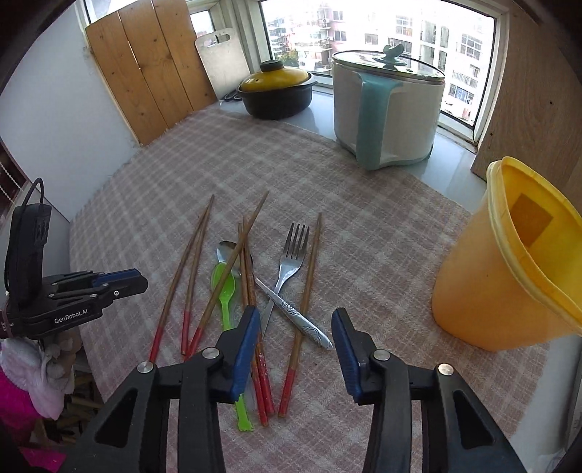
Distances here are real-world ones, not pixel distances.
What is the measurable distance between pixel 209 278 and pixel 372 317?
179 millimetres

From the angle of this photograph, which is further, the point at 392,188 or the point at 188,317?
the point at 392,188

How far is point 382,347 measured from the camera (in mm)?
181

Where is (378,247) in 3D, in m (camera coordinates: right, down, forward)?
(0.093, -0.006, 0.233)

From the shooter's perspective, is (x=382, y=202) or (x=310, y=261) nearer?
(x=310, y=261)

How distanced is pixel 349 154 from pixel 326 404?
0.330 metres

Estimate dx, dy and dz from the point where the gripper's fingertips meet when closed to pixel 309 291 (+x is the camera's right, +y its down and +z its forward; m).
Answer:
(0.015, 0.002, 0.087)

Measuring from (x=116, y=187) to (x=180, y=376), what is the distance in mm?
538

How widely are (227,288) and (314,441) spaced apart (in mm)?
176

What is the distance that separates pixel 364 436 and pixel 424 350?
9.8 centimetres

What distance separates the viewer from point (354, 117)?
0.812ft

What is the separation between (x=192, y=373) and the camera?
63 mm

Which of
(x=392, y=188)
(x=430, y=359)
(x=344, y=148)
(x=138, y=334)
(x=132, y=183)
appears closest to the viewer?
(x=430, y=359)

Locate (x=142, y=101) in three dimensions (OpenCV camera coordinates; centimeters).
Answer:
(-39.6, -39.9, 38.5)

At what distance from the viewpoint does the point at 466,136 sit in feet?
1.021

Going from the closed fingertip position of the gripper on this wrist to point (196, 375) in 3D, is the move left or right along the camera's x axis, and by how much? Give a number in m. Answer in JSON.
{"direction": "left", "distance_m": 0.034}

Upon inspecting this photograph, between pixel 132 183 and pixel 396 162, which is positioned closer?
pixel 396 162

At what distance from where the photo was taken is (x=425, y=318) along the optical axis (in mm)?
186

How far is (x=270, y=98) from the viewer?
35.3 cm

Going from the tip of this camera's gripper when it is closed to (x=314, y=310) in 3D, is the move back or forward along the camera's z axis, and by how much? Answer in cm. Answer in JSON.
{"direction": "forward", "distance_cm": 8.0}

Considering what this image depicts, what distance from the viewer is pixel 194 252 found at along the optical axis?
0.265m

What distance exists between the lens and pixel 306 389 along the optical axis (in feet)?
0.566

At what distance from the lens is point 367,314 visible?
0.654ft

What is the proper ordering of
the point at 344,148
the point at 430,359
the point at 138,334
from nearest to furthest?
1. the point at 430,359
2. the point at 138,334
3. the point at 344,148

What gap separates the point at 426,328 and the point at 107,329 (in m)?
0.398

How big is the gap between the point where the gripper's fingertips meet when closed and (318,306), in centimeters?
8.7

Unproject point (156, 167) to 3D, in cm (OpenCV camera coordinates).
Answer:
(-29.4, -18.5, 39.2)
